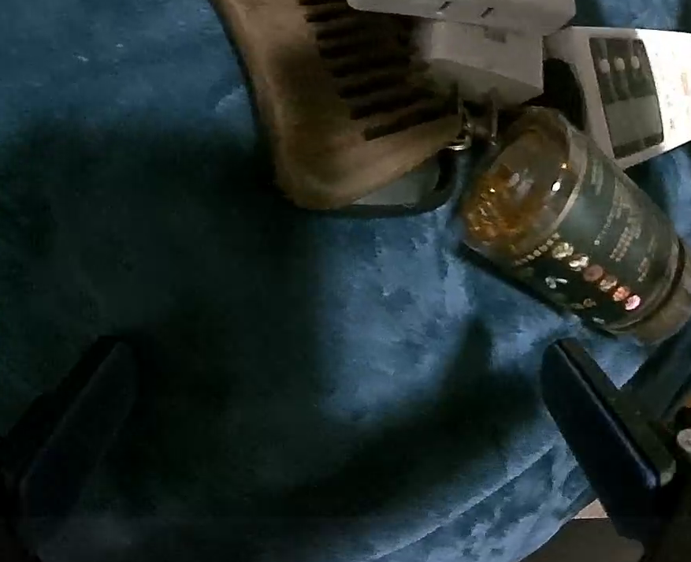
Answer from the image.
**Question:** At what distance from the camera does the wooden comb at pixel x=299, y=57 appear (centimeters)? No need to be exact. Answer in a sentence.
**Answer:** In this image, the depth of the wooden comb at pixel x=299, y=57 is roughly 11 centimeters.

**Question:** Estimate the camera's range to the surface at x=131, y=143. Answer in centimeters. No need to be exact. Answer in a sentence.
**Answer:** The depth of the surface at x=131, y=143 is 11 centimeters.

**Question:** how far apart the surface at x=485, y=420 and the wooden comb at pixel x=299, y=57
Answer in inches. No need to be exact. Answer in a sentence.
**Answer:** Measured point to point, the surface at x=485, y=420 and the wooden comb at pixel x=299, y=57 are 5 inches apart.

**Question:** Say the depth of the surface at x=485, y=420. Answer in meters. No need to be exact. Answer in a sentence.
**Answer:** The camera is separated from the surface at x=485, y=420 by 0.15 meters.

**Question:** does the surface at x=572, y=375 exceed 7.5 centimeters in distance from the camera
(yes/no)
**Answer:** yes

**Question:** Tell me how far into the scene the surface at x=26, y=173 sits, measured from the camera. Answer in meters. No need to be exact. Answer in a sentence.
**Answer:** Measured from the camera, the surface at x=26, y=173 is 0.10 meters away.

